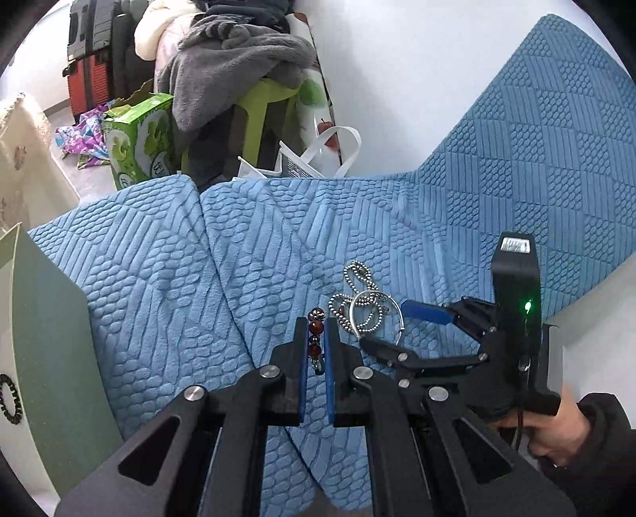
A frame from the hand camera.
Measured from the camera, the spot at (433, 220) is 37 centimeters away.
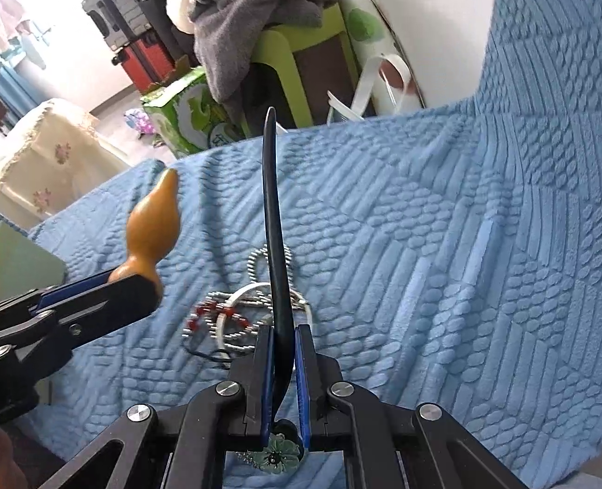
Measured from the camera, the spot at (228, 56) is 43 centimeters away.
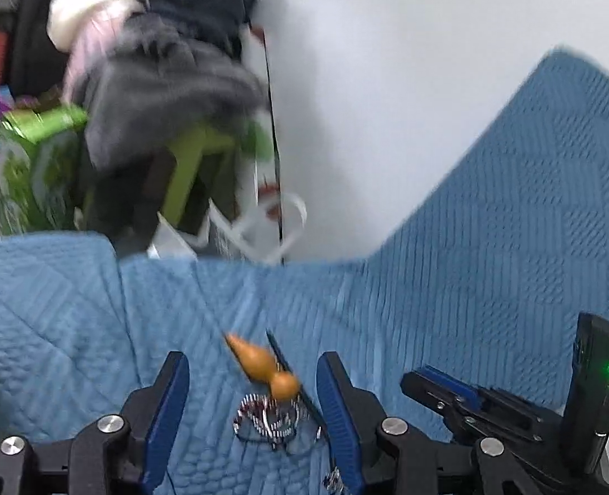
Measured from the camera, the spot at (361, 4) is 60 centimeters away.
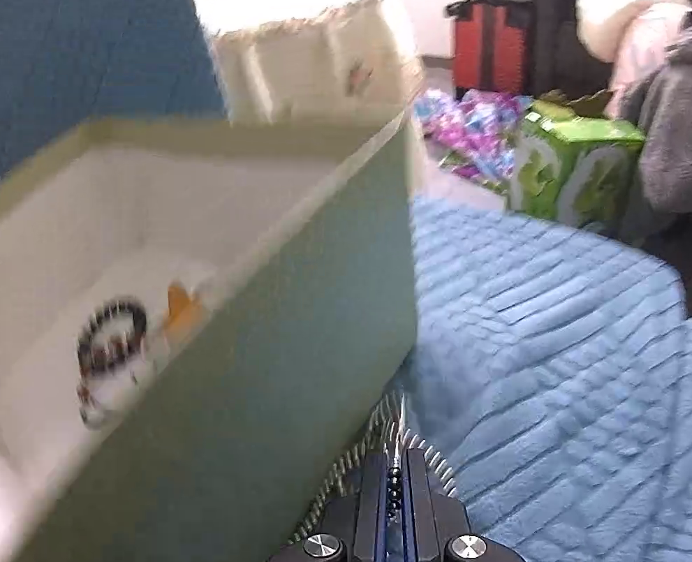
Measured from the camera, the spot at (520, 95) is 121 centimeters away.
